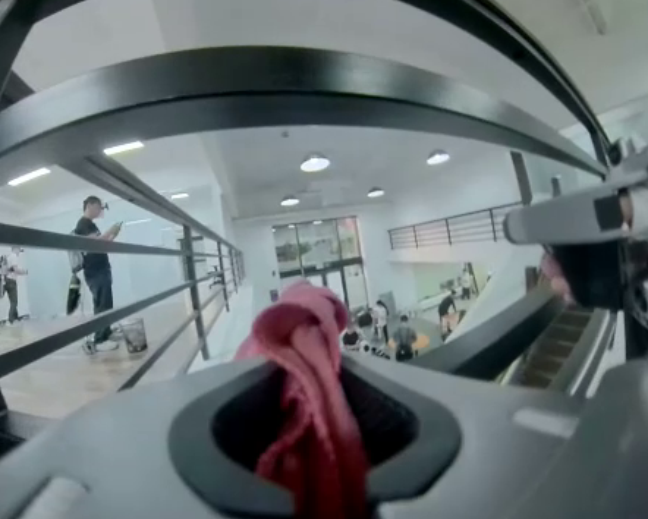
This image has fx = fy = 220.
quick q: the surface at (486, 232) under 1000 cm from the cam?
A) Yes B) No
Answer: A) Yes
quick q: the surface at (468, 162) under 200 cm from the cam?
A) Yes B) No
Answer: B) No
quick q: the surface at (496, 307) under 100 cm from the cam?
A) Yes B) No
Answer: B) No
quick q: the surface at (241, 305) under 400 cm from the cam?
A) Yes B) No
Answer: A) Yes
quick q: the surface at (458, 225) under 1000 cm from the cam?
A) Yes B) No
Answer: A) Yes
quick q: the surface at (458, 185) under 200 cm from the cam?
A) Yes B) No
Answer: B) No
